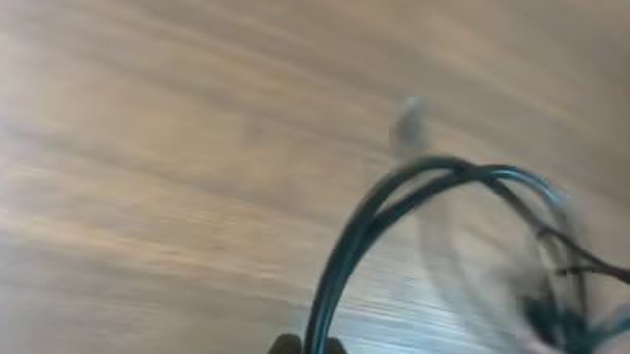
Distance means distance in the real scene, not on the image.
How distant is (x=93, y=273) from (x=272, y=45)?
0.570ft

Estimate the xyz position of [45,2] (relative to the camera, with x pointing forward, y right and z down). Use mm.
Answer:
(269, -142, -92)

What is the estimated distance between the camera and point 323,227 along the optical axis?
1.071ft

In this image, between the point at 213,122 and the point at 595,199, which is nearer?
the point at 213,122

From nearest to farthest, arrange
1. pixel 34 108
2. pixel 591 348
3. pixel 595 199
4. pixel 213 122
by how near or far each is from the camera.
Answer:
pixel 34 108 < pixel 213 122 < pixel 591 348 < pixel 595 199

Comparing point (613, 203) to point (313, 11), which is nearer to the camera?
point (313, 11)

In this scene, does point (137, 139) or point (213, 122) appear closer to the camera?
point (137, 139)

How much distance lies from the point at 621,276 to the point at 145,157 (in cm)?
43.2

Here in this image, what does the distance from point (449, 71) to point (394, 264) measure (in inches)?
6.39

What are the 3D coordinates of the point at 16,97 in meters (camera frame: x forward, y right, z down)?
(0.255, -0.149, -0.040)

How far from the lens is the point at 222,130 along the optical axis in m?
0.30

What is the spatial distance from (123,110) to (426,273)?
22.5 cm

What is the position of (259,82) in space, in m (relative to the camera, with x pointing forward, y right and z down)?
(0.322, -0.035, -0.059)

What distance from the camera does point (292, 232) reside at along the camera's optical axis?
1.036ft

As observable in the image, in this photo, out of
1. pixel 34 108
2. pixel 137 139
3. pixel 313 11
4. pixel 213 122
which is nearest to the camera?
pixel 34 108

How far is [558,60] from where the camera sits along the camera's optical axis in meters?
0.47

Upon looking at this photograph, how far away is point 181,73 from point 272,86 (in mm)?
57

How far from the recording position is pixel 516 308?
0.40m

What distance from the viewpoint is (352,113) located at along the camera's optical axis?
35.3 cm

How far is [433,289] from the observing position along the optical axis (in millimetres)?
361

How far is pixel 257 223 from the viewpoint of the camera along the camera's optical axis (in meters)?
0.31

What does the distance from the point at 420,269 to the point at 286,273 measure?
103mm

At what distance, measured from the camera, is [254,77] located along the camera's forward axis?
0.32 metres
